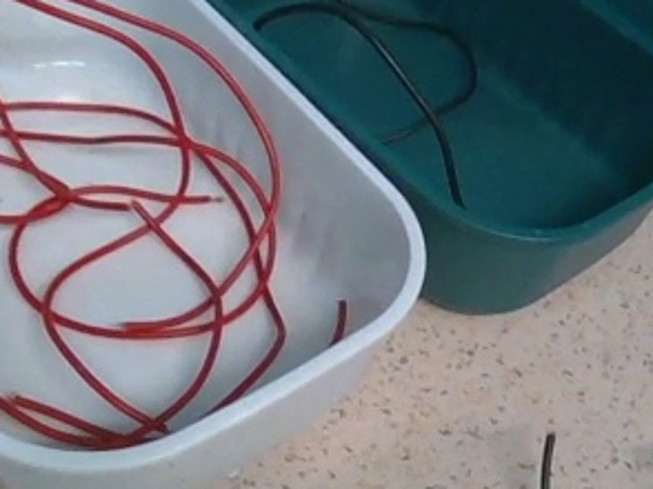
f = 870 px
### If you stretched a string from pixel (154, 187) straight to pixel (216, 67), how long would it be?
I get 64 mm.

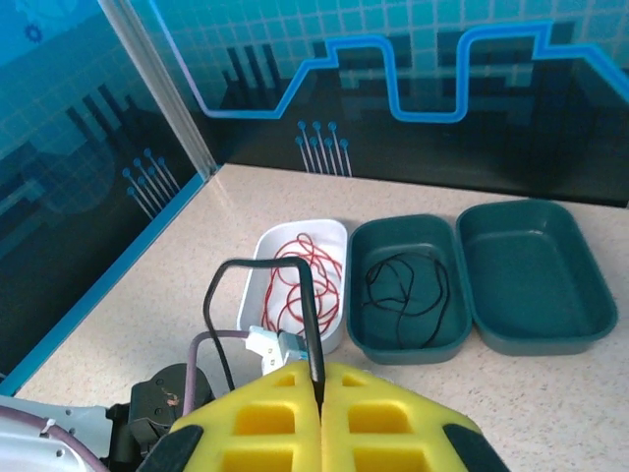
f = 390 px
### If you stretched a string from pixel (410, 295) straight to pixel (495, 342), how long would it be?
I get 156 mm.

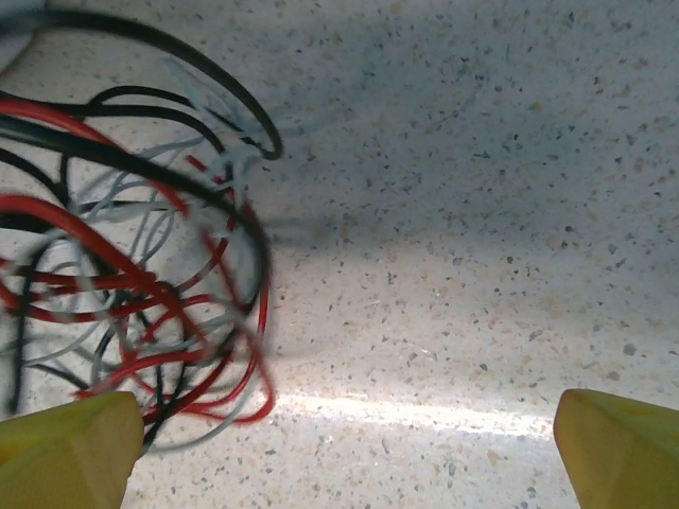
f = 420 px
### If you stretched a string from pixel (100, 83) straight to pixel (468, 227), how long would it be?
I get 186 mm.

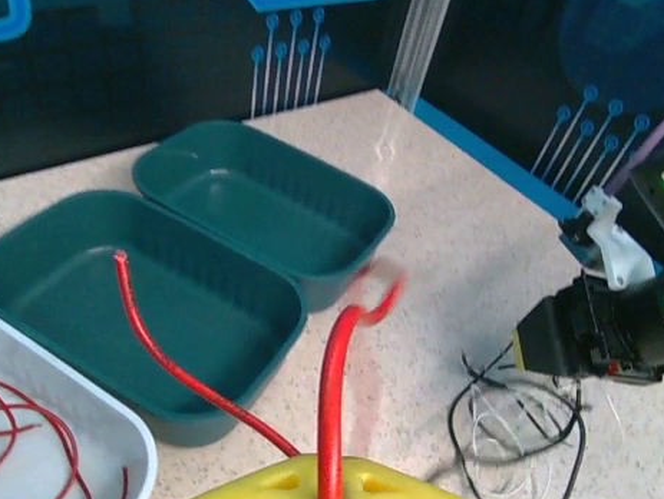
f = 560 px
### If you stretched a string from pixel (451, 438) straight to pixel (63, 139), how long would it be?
I get 501 mm.

